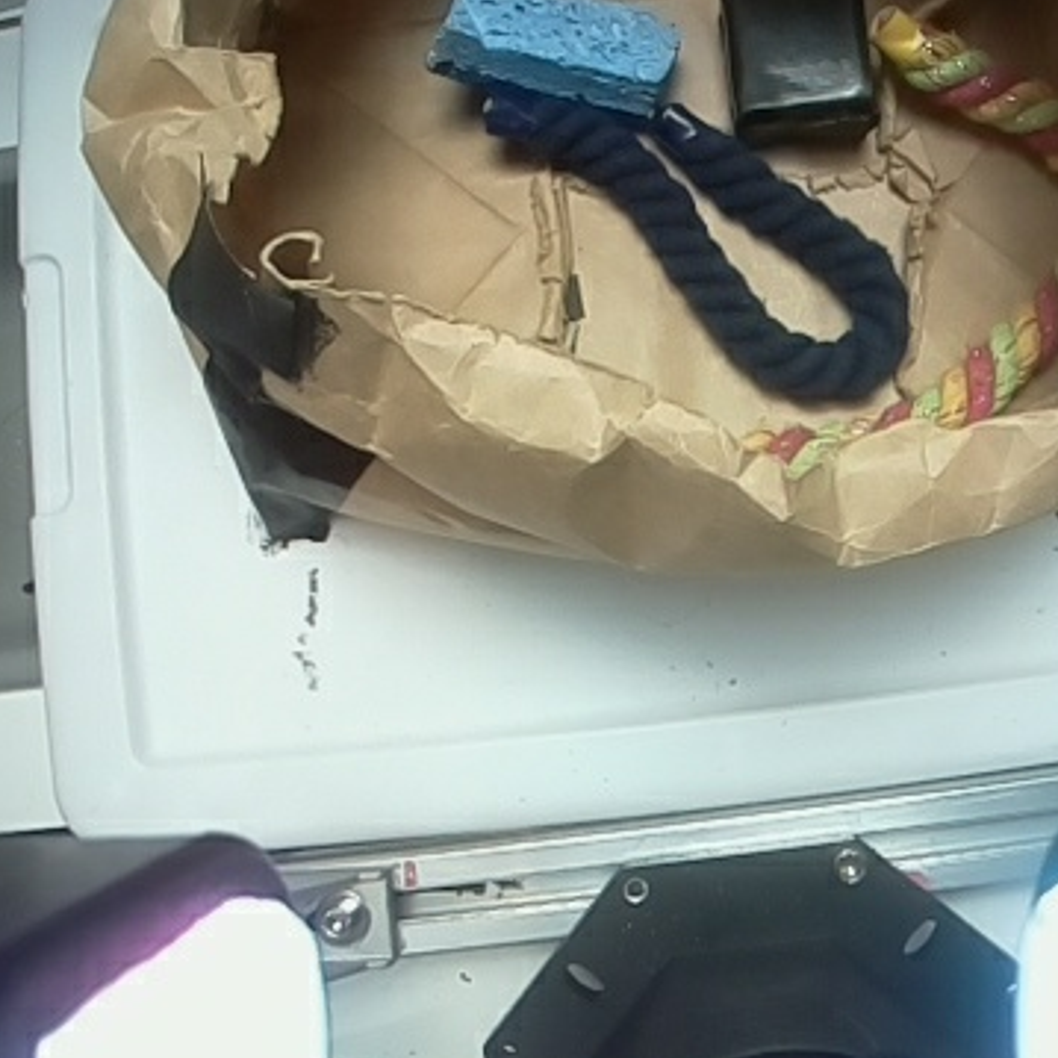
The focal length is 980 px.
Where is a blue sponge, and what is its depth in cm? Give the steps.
Pixel: (514, 33)
Edges: (448, 17), (667, 77)
Size in the image = √((667 - 448)² + (77 - 17)²) = 227 px
True size ≈ 6.9 cm
Depth = focal length · true size / size in the image = 980 · 6.9 / 227 = 29.8 cm
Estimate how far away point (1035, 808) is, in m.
0.321
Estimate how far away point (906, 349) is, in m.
0.300
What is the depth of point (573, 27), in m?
0.290
